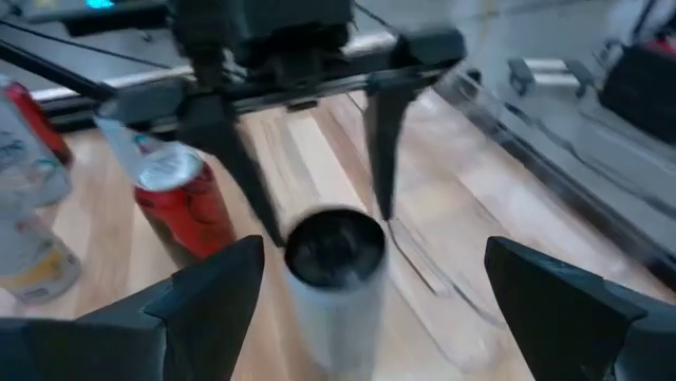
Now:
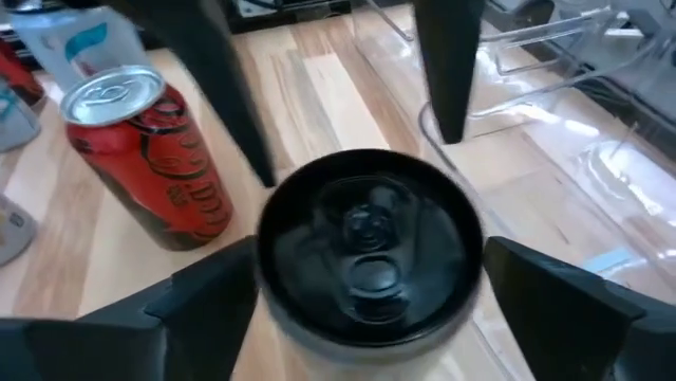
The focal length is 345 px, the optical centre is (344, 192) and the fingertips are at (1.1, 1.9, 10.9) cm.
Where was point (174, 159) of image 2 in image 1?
[206, 210]
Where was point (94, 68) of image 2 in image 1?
[148, 149]
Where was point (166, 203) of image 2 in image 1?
[197, 241]
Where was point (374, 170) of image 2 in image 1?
[337, 219]
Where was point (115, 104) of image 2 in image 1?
[172, 175]
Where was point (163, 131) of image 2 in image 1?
[201, 192]
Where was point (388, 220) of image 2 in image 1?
[348, 243]
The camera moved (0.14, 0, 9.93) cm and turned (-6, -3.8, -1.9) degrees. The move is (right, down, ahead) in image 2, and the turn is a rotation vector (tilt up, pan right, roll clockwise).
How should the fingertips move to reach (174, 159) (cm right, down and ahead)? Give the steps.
In image 1: (206, 210)
Lens distortion: small
Corrected for the turn = (206, 210) rotated by (6, 3.8, 1.9) degrees = (232, 170)
Parallax in x = 232 − 174 = 58 px
Pixels from centre = 232 − 344 = -112 px
Depth = (focal length × move right − pixels from centre × move ahead) ÷ parallax = (345 × 0.14 − (-112) × 9.93) ÷ 58 = (48.3 − (-1112.16)) ÷ 58 = 1160.46 ÷ 58 = 20.0 cm
Right of the camera = (x − centre x) × depth ÷ focal length = (174 − 344) × 20.0 ÷ 345 = -9.9 cm
Down from the camera = (y − centre y) × depth ÷ focal length = (159 − 192) × 20.0 ÷ 345 = -1.9 cm
From the fingertips = (right, down, depth) − fingertips = (-9.9, -1.9, 20.0) − (1.1, 1.9, 10.9) = (-11.0, -3.8, 9.1) cm
Would closing now pinch that exact spot? no
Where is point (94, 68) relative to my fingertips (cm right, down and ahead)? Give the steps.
In image 1: (148, 149)
Lens distortion: small
Corrected for the turn = (148, 149) rotated by (6, 3.8, 1.9) degrees = (176, 108)
Parallax in x = 176 − 94 = 82 px
Pixels from centre = 176 − 344 = -168 px
Depth = (focal length × move right − pixels from centre × move ahead) ÷ parallax = (345 × 0.14 − (-168) × 9.93) ÷ 82 = (48.3 − (-1668.24)) ÷ 82 = 1716.54 ÷ 82 = 20.9 cm
Right of the camera ≈ -15.4 cm
Down from the camera ≈ -7.7 cm
From the fingertips = (right, down, depth) − fingertips = (-15.4, -7.7, 20.9) − (1.1, 1.9, 10.9) = (-16.5, -9.6, 10.0) cm
Would closing now pinch that exact spot? no
